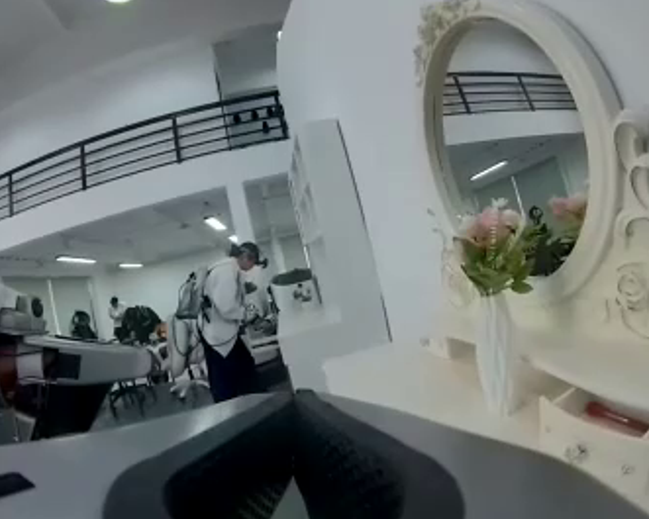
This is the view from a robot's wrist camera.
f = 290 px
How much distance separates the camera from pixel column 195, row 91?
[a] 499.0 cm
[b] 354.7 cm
[b] 354.7 cm
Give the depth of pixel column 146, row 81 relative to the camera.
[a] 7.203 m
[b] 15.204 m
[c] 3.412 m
[c] 3.412 m
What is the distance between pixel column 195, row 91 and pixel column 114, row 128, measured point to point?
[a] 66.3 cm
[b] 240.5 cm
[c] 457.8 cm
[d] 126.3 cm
[d] 126.3 cm
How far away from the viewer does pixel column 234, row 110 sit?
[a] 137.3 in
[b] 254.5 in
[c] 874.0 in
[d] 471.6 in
[a] 137.3 in
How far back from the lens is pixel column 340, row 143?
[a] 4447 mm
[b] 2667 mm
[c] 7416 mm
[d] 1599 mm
[d] 1599 mm
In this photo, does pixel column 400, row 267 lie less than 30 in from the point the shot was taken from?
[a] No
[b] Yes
[a] No
